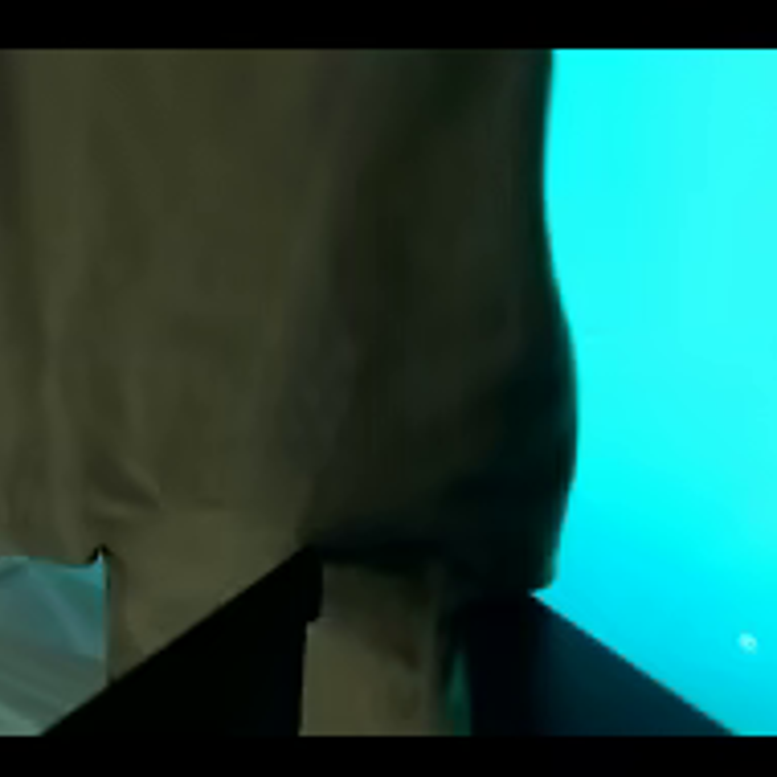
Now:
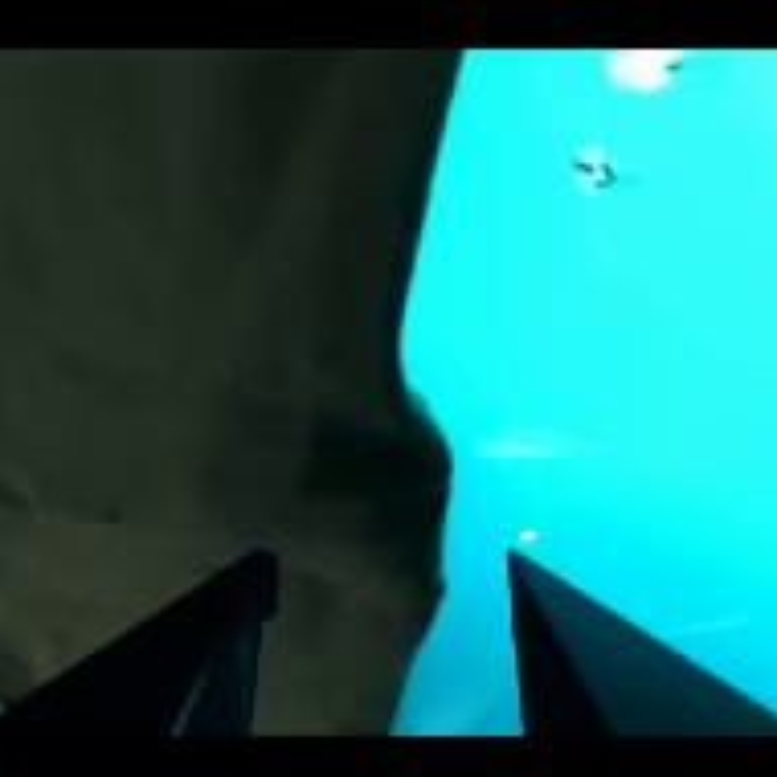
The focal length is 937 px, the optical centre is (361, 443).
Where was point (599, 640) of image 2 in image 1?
on the gripper
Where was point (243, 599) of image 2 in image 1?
on the gripper
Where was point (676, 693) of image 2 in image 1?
on the gripper
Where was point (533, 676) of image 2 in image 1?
on the gripper
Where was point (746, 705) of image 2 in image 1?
on the gripper
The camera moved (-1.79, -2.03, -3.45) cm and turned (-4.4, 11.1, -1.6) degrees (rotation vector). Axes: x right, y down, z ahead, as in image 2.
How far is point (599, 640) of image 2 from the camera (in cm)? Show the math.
Match in image 1: it moves with the camera, so can't triangulate
Depth by eye ≈ 12.8 cm
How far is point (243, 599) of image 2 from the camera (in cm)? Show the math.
Match in image 1: it moves with the camera, so can't triangulate
Depth by eye ≈ 14.5 cm
